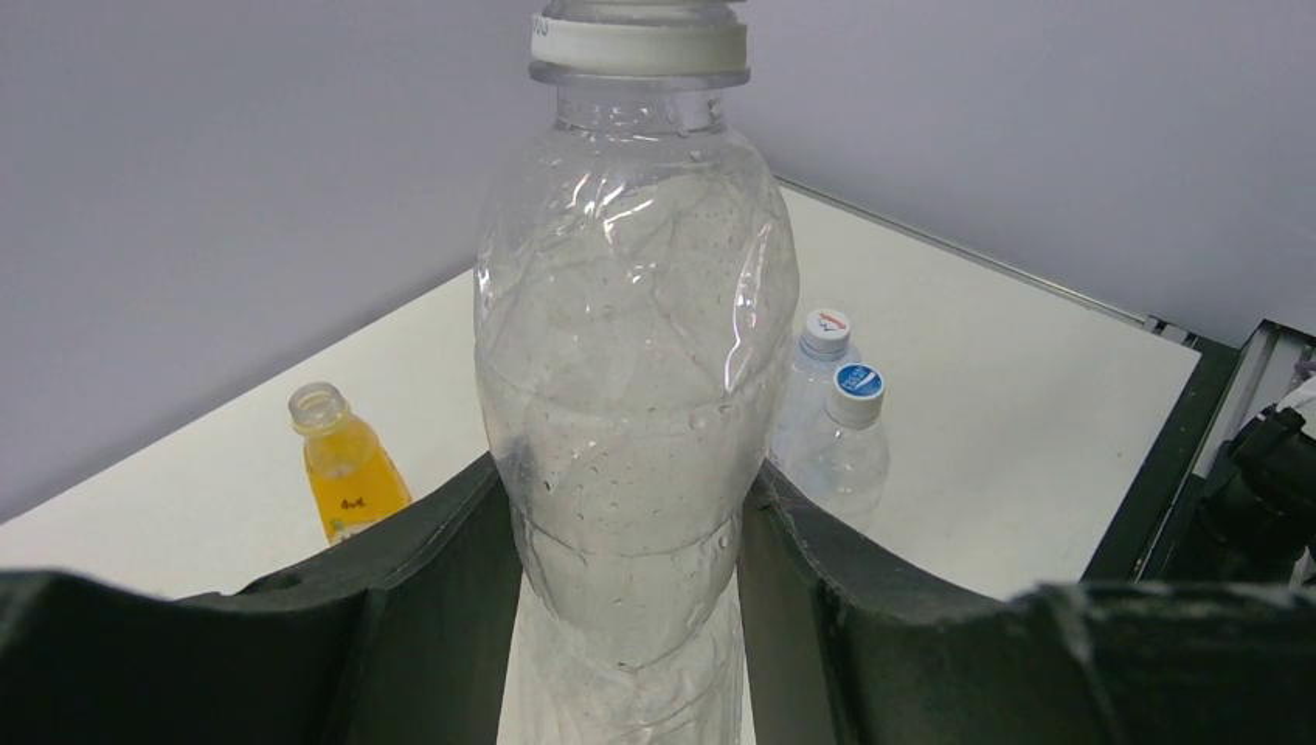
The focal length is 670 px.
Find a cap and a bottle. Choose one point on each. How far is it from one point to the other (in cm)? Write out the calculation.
Cap: at (857, 395), depth ≈ 37.2 cm
Bottle: at (359, 488), depth ≈ 40.0 cm
Offset in the image plane ≈ 29.4 cm
Depth offset = 40.0 - 37.2 = 2.8 cm
Straight-line distance = √(offset in the image plane² + depth offset²) = √(29.4² + 2.8²) = 29.5 cm
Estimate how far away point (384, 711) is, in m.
0.068
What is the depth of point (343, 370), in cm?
70.7
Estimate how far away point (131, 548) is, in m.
0.560
